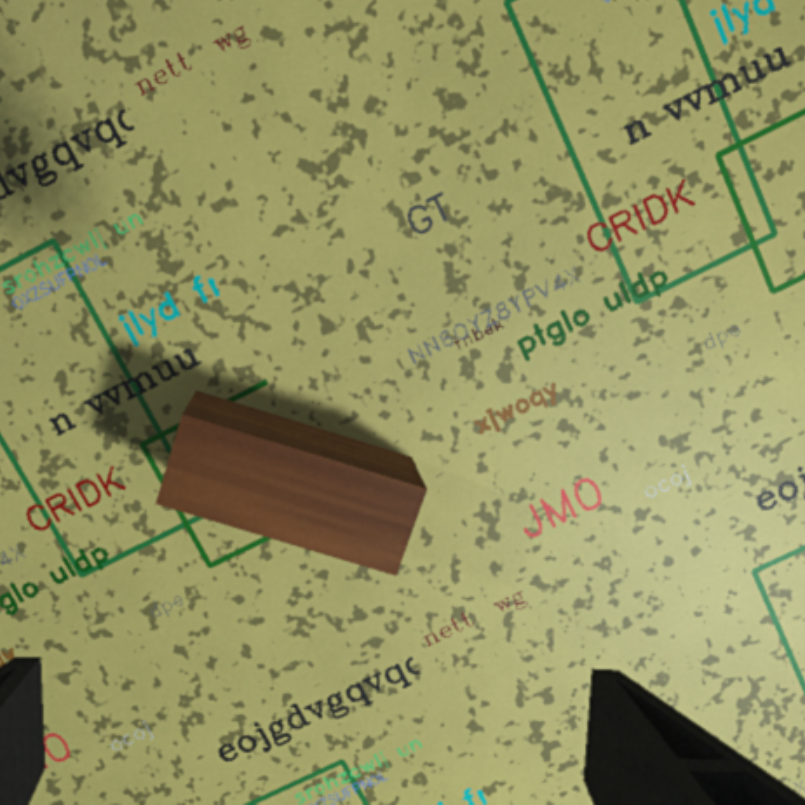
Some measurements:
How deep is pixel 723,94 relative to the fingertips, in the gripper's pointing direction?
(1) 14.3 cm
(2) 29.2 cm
1
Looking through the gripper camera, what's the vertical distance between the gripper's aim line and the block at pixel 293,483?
up: 0.3 cm
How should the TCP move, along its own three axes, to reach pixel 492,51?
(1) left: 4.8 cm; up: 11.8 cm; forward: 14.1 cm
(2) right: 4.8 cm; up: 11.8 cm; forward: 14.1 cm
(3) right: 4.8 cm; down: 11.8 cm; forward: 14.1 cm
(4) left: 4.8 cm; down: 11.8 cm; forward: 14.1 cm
2
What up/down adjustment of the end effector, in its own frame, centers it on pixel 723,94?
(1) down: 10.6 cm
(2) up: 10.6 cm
2
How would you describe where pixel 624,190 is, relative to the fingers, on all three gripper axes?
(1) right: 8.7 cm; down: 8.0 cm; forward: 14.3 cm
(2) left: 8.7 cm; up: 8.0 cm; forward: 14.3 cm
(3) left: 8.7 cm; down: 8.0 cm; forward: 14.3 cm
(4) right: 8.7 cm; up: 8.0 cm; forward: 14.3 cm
4
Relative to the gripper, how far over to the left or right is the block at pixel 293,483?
left: 0.6 cm
